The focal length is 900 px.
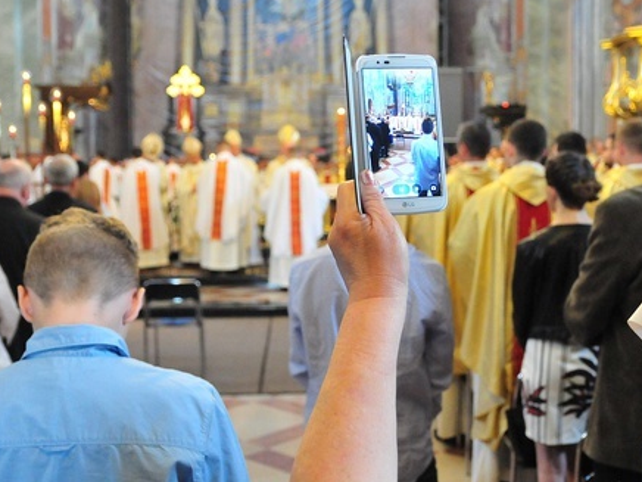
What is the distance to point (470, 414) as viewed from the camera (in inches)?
214

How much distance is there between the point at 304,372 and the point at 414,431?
1.41 ft

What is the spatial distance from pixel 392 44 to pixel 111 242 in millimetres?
22891

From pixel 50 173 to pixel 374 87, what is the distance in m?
4.68

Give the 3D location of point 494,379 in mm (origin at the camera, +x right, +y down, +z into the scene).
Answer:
(888, 710, 4613)

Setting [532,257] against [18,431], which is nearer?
[18,431]

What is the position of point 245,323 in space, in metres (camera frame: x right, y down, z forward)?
(-0.86, 0.93, 10.26)

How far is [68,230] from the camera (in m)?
1.97

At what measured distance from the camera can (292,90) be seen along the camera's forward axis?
24616 millimetres

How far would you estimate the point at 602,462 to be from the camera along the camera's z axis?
2.89 metres

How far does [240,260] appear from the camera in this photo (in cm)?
1341

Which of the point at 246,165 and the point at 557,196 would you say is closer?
the point at 557,196

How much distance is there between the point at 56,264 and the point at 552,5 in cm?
1597

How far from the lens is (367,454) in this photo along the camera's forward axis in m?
0.88

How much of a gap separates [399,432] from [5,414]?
4.63 ft

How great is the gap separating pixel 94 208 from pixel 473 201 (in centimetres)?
272

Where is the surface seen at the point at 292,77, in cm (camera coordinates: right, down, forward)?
(-78, -445, 2465)

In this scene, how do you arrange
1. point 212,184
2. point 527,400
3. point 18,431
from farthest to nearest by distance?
point 212,184 → point 527,400 → point 18,431

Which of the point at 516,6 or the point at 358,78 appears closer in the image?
the point at 358,78

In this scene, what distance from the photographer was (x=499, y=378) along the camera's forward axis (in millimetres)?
4620

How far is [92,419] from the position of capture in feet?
5.54

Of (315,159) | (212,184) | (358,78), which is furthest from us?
(315,159)

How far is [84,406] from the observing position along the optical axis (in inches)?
66.9
